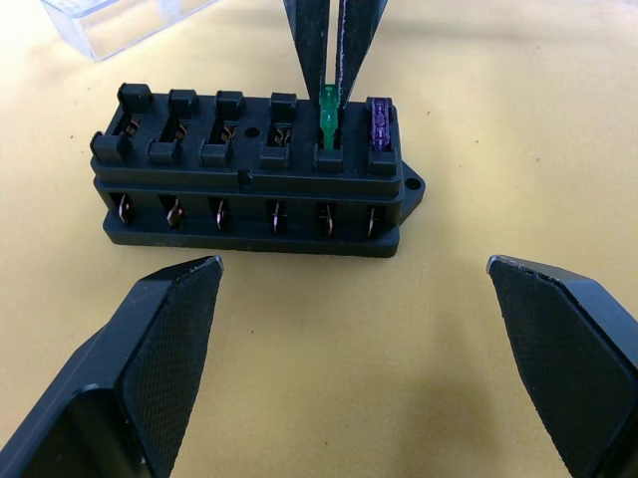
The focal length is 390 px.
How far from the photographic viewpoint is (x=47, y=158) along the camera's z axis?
0.152 meters

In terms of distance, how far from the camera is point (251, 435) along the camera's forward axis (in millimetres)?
97

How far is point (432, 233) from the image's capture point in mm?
129

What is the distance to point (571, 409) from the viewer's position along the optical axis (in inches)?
2.73

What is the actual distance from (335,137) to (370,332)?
0.057 m

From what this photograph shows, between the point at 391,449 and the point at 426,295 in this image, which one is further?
the point at 426,295

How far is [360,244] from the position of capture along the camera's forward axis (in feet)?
0.394

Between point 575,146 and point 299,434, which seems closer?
point 299,434

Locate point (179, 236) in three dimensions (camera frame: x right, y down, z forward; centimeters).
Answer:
(-4.3, 0.0, 12.2)

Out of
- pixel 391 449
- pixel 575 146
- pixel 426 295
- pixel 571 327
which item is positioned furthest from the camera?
pixel 575 146

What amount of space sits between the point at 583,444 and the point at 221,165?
0.101 m

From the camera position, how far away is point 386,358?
0.107 metres

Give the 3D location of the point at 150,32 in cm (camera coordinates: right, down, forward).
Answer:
(-8.6, -10.5, 19.9)

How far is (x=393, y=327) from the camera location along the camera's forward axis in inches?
4.40

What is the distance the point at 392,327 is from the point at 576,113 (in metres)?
0.127

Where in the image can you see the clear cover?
[120, 20]

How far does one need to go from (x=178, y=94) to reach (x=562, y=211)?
5.20 inches

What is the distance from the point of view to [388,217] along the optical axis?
11.6cm
